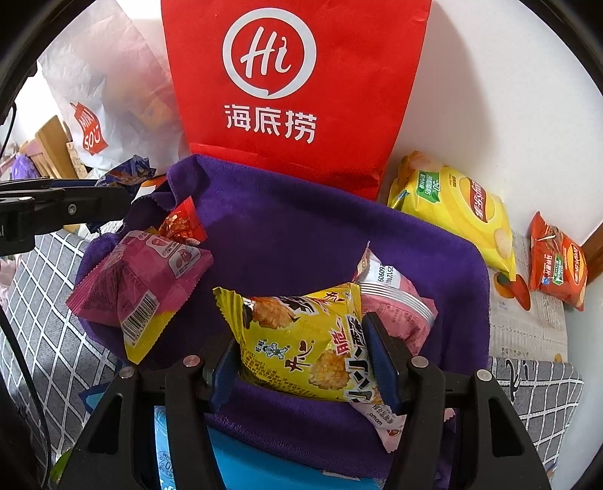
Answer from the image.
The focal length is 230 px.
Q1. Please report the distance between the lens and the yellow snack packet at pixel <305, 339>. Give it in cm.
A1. about 8.6 centimetres

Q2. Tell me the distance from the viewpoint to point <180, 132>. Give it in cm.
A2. about 23.6 centimetres

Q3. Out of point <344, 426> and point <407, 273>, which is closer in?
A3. point <344, 426>

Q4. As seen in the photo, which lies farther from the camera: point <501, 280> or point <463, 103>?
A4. point <501, 280>

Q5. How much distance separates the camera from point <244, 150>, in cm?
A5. about 21.4 centimetres

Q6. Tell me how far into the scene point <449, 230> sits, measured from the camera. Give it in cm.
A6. about 19.8 centimetres

